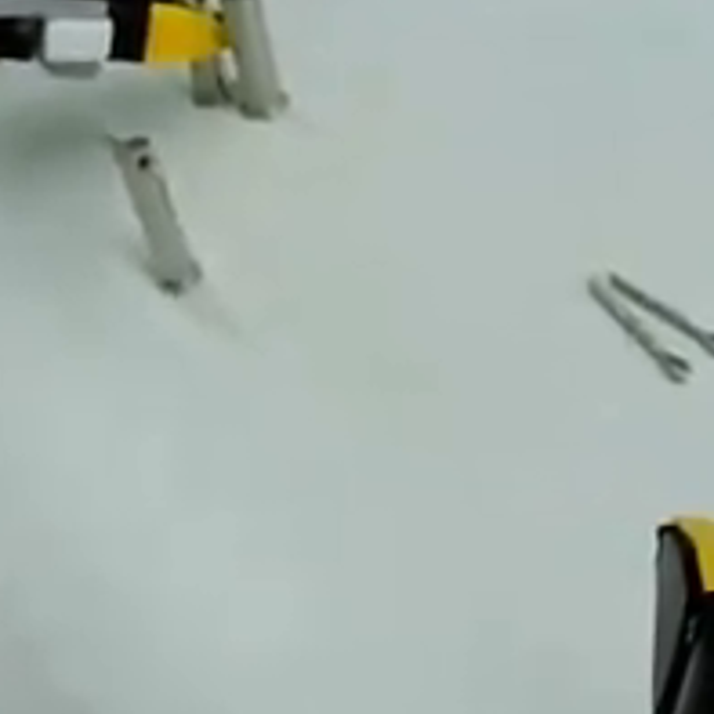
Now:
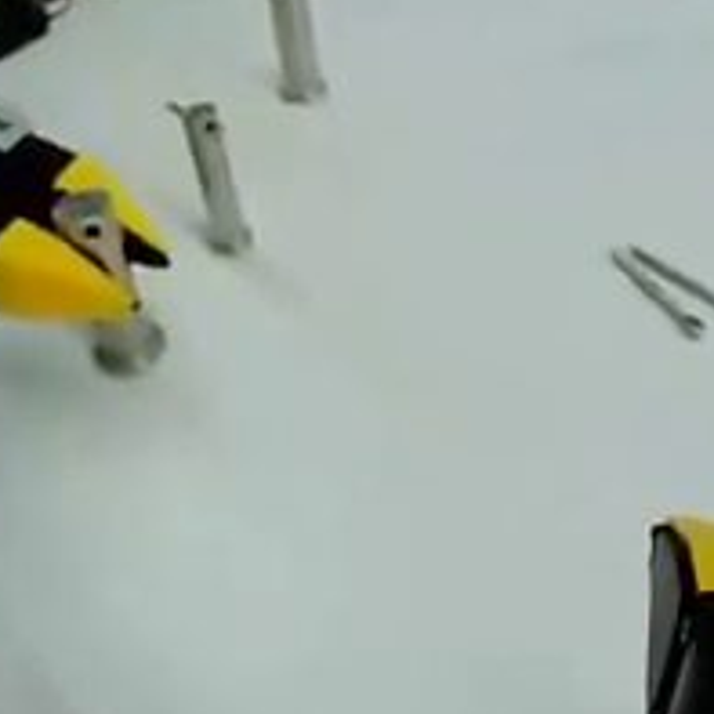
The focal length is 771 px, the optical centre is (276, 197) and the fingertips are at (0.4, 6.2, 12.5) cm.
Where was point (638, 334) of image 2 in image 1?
[618, 371]
